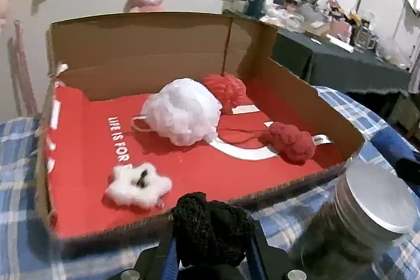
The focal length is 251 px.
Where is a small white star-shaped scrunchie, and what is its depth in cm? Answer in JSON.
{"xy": [138, 186], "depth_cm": 24.2}
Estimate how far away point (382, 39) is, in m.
1.195
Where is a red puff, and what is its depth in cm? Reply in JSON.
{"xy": [228, 90], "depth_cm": 35.0}
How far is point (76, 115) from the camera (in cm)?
28.7
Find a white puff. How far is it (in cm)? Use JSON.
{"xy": [181, 114], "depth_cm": 26.8}
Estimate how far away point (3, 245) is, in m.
0.166
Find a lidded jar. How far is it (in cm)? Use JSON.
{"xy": [356, 222], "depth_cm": 11.4}
